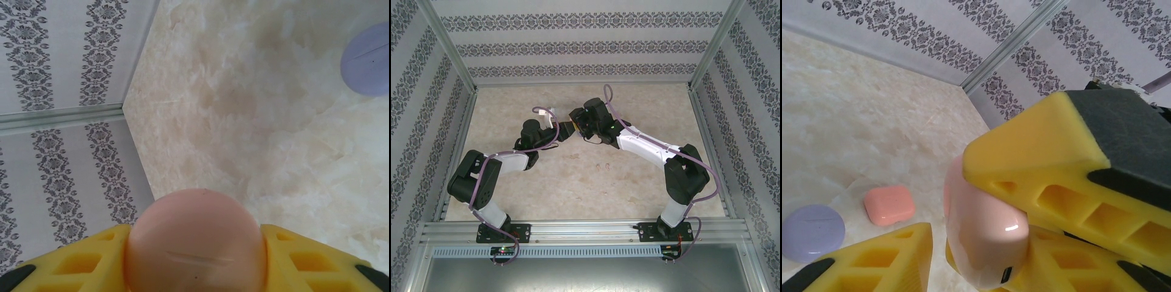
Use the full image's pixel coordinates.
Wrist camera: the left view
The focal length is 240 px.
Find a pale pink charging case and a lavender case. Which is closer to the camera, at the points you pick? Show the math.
Pale pink charging case: pixel (195, 243), depth ~ 7.7 cm
Lavender case: pixel (367, 60), depth ~ 16.8 cm
Comparison: 7.7 < 16.8
Answer: pale pink charging case
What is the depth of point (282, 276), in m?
0.07
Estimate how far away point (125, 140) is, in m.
0.73
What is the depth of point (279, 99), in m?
0.26
